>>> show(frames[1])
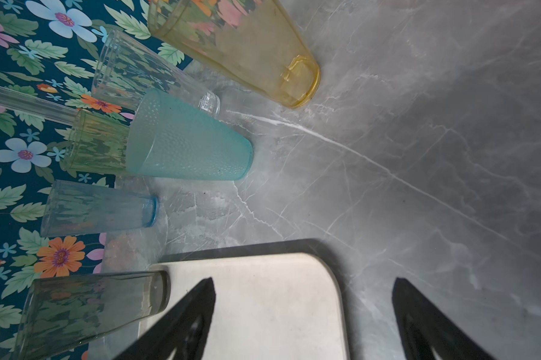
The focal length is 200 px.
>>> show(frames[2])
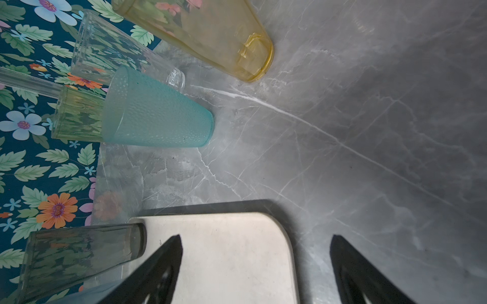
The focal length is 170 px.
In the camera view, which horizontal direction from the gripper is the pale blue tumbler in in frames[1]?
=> Left.
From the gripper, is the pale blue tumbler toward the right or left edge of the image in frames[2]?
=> Left.
